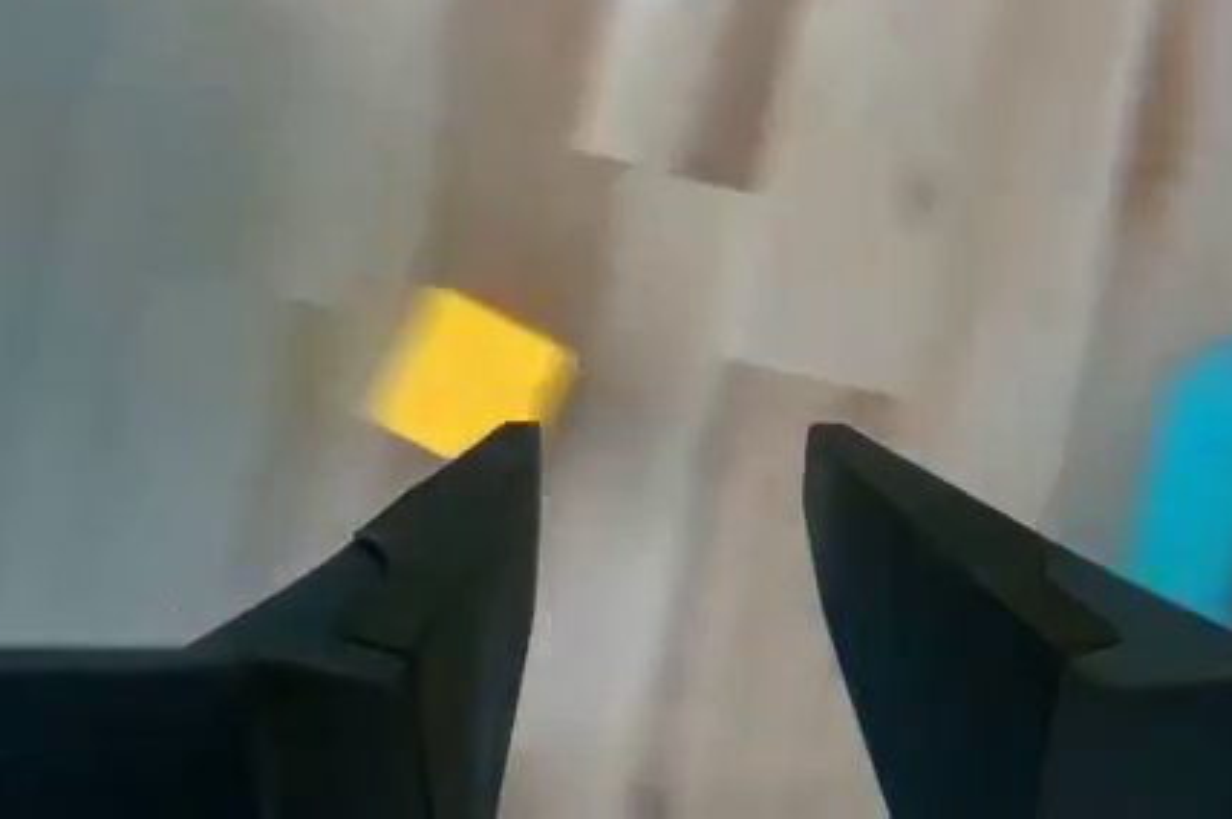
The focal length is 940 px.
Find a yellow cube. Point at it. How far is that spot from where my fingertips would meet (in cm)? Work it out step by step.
Where the fingertips would meet: at (690, 471), depth: about 11.0 cm
Yellow cube: at (477, 373), depth: about 18.7 cm
Ahead = object depth - fingertip depth = 18.7 - 11.0 = 7.7 cm
Right of the fingertips: about -3.5 cm
Down from the fingertips: about -0.6 cm
Distance = sqrt(ahead^2 + right^2 + down^2) = sqrt(7.7^2 + (-3.5)^2 + (-0.6)^2) = 8.5 cm
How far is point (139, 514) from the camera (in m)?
0.213
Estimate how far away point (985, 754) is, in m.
0.069
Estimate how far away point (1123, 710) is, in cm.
5.5
